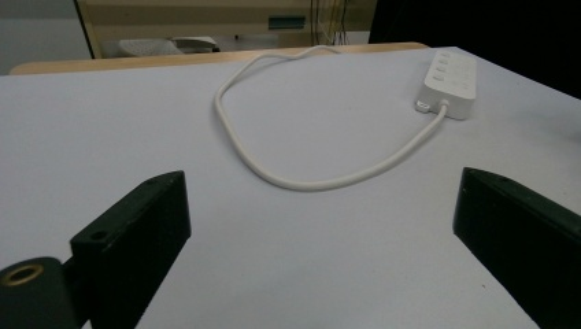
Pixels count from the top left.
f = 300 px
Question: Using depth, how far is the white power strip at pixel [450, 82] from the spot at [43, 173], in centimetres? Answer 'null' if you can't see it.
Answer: approximately 46.6 centimetres

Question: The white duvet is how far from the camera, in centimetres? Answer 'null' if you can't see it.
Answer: null

